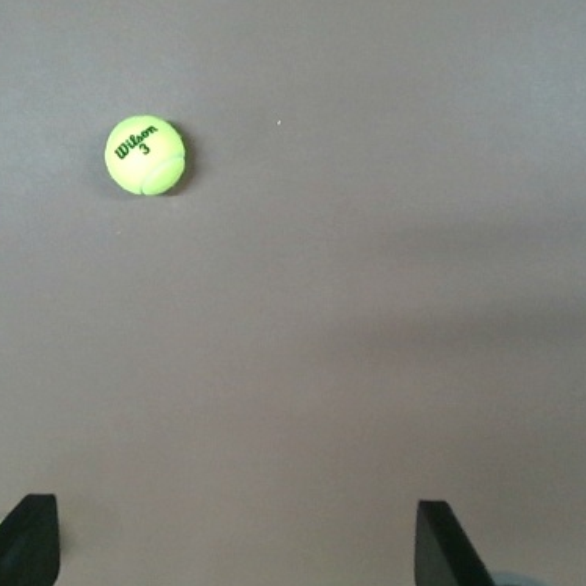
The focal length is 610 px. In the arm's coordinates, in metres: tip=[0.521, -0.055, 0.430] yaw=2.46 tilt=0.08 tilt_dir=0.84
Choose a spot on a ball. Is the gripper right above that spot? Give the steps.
Ball: at (143, 149)
Where the gripper would land: (267, 293)
Gap right in the image ≈ -0.101 m
Gap up in the image ≈ 0.133 m
Image right, in the arm's axes = (cos(yaw), sin(yaw)) = (cos(2.46), sin(2.46)) = (-0.777, 0.630)
Image up, in the arm's axes = (-sin(yaw), cos(yaw)) = (-0.630, -0.777)
Move = gap right × image right + gap up × image up = -0.101 × (-0.777, 0.630) + 0.133 × (-0.630, -0.777) = (-0.005, -0.167) m
New position = tip + move = (0.521, -0.055) + (-0.005, -0.167) = (0.516, -0.222) m
Length of the move = √((-0.005)² + (-0.167)²) = 0.167 m
Lined up (within 0.02 m)? 0.167 ≥ 0.02, so no
